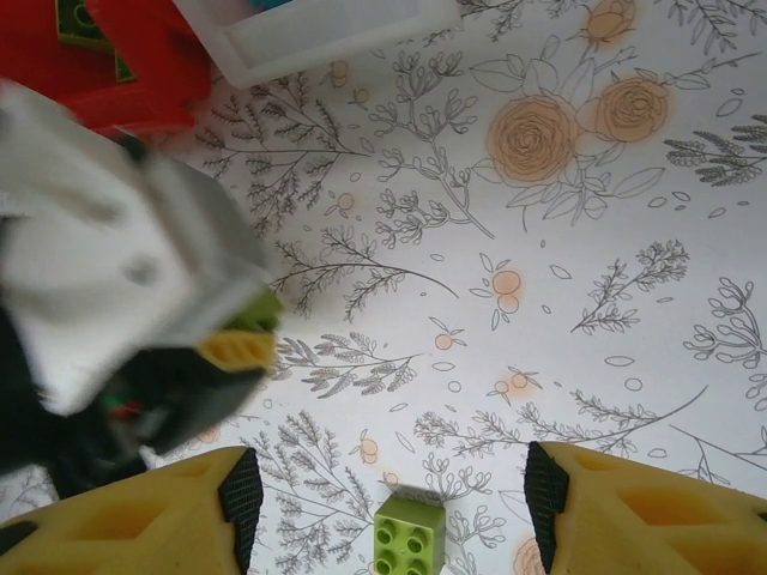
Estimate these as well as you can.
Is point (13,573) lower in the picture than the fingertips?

Yes.

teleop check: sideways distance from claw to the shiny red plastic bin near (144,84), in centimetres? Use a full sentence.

The off-center distance of the shiny red plastic bin near (144,84) from the gripper centerline is 12.4 centimetres to the left.

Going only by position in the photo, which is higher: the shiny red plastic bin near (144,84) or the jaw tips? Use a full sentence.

In the photo, the shiny red plastic bin near (144,84) appears higher than the jaw tips.

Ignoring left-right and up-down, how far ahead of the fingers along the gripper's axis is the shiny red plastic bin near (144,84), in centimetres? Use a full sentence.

Measured along the approach axis, the fingertips are short of the shiny red plastic bin near (144,84) by 19.0 centimetres.

